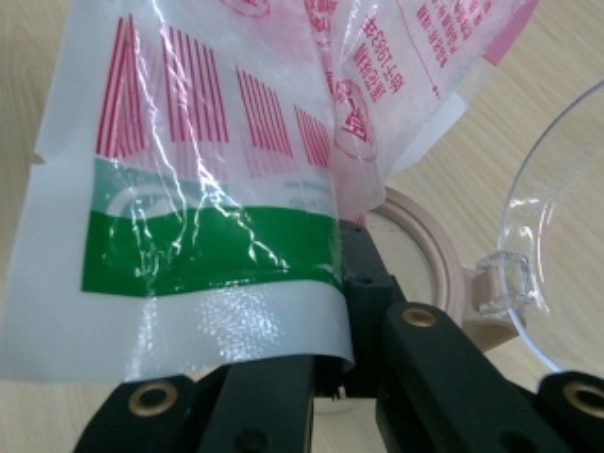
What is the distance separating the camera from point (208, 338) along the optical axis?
0.070m

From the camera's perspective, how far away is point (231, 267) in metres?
0.074

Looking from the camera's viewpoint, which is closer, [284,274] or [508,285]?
[284,274]

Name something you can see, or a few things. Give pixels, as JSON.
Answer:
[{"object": "green band", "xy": [202, 255]}]

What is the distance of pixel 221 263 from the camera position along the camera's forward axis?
0.074 meters

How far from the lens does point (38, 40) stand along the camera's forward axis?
1.029ft

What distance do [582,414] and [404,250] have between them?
105mm

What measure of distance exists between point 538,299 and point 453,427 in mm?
90

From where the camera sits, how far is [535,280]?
128 millimetres

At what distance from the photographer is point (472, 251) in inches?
10.08

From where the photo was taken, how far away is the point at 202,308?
7.2 centimetres

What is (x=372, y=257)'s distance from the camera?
0.093 metres

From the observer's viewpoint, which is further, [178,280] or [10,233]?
[10,233]

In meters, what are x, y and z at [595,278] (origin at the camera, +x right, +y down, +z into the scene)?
(0.180, 0.032, 0.256)

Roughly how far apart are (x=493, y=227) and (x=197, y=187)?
0.238 m

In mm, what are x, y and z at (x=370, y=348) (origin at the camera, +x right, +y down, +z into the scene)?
(13, 24, 80)

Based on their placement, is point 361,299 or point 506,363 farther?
point 506,363
